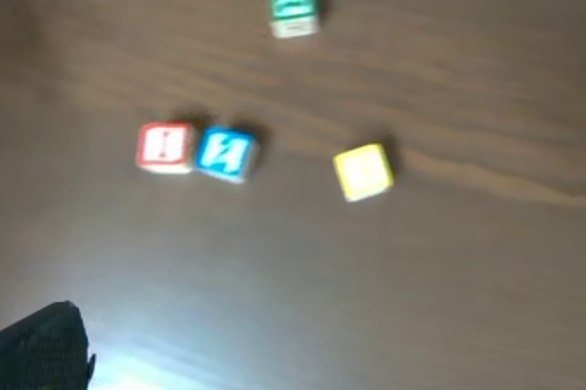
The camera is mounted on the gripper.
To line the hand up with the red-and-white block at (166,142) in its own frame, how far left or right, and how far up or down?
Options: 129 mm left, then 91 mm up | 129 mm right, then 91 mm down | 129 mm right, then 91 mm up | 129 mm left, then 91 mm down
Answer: 129 mm left, then 91 mm down
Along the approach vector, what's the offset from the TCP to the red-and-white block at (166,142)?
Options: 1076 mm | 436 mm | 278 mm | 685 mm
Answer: 278 mm
